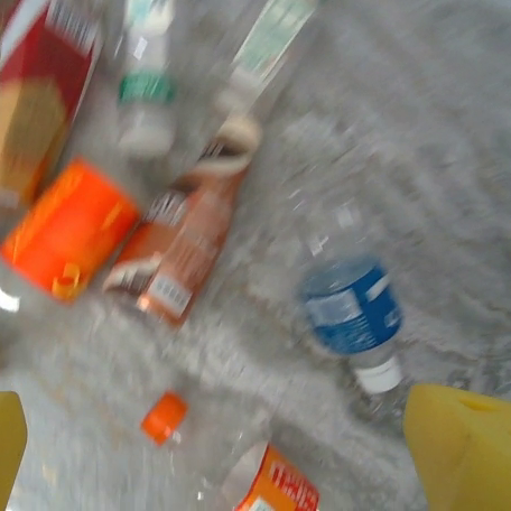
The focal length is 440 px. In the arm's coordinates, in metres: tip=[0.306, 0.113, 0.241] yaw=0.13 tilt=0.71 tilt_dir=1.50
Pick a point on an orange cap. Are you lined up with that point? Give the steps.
Orange cap: pixel (167, 415)
Where the gripper would land if it went straight down: (160, 371)
Error right in the image ≈ 0.004 m
Error up in the image ≈ -0.025 m
Image right, in the arm's axes = (cos(yaw), sin(yaw)) = (cos(0.13), sin(0.13)) = (0.992, 0.130)
Image up, in the arm's axes = (-sin(yaw), cos(yaw)) = (-0.130, 0.992)
Move = error right × image right + error up × image up = 0.004 × (0.992, 0.130) + (-0.025) × (-0.130, 0.992) = (0.007, -0.024) m
Goal = tip + move = (0.306, 0.113) + (0.007, -0.024) = (0.313, 0.089) m
Length of the move = √(0.007² + (-0.024)²) = 0.025 m
Lined up (within 0.02 m)? 0.025 ≥ 0.02, so no
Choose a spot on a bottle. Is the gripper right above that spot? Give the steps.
Bottle: pixel (346, 297)
Where the gripper would land if it went straight down: (160, 371)
Error right in the image ≈ 0.113 m
Error up in the image ≈ 0.045 m
Image right, in the arm's axes = (cos(yaw), sin(yaw)) = (cos(0.13), sin(0.13)) = (0.992, 0.130)
Image up, in the arm's axes = (-sin(yaw), cos(yaw)) = (-0.130, 0.992)
Move = error right × image right + error up × image up = 0.113 × (0.992, 0.130) + 0.045 × (-0.130, 0.992) = (0.106, 0.059) m
Goal = tip + move = (0.306, 0.113) + (0.106, 0.059) = (0.412, 0.172) m
Length of the move = √(0.106² + 0.059²) = 0.121 m
Lined up (within 0.02 m)? 0.121 ≥ 0.02, so no
